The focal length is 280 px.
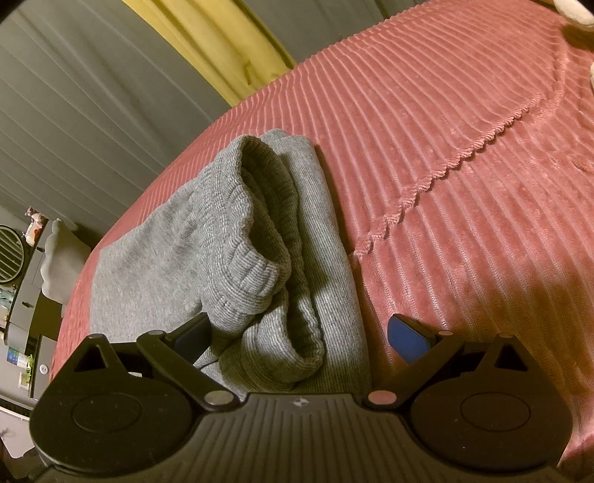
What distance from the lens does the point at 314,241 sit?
18.0cm

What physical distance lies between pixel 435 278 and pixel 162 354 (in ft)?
0.47

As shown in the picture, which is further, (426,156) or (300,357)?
(426,156)

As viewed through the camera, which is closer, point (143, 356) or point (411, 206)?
point (143, 356)

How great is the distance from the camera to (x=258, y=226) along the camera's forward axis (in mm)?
143

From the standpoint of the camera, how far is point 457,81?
197 millimetres

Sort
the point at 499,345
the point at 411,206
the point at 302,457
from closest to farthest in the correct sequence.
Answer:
the point at 302,457 → the point at 499,345 → the point at 411,206

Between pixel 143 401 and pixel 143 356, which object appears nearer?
pixel 143 401

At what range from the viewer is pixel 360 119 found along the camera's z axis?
24.8 centimetres

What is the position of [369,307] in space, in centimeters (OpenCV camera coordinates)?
(4.3, 3.2, 16.5)

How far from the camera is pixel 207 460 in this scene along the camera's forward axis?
0.124 ft

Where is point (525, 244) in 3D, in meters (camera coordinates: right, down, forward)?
(0.131, -0.006, 0.122)

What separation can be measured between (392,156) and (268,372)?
18.2cm

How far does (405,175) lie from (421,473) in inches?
7.60

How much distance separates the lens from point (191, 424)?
0.155 feet

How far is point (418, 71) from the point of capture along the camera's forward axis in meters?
0.23

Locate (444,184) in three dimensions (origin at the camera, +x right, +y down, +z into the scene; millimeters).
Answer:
(101, -49, 169)

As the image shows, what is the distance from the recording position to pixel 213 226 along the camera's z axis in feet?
0.47

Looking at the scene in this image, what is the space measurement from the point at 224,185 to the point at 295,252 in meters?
0.06

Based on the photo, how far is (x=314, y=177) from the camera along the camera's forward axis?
21.0 cm

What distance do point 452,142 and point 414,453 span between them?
0.21 m

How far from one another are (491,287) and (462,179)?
80 millimetres

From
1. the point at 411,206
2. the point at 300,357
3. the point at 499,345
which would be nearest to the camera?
the point at 499,345
